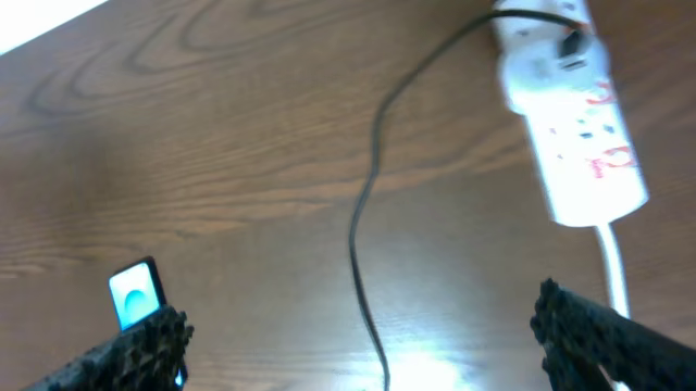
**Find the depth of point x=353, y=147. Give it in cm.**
37.0 cm

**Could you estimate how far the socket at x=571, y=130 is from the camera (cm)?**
28.7 cm

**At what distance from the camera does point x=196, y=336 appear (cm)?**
42.3 cm

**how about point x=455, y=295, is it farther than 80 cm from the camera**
Nope

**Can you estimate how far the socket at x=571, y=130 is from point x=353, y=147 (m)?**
0.195 m

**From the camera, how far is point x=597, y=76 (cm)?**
26.0 cm

